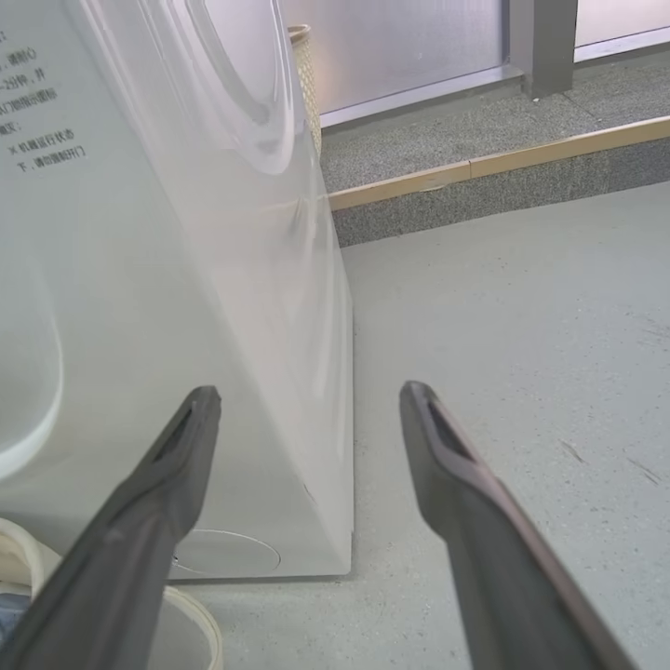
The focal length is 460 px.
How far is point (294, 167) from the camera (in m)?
0.448
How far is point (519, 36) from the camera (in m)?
0.935
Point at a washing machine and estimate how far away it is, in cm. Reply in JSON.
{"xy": [28, 249], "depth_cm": 20.2}
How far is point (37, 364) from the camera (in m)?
0.276
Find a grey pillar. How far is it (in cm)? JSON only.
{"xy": [532, 29], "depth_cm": 87.1}
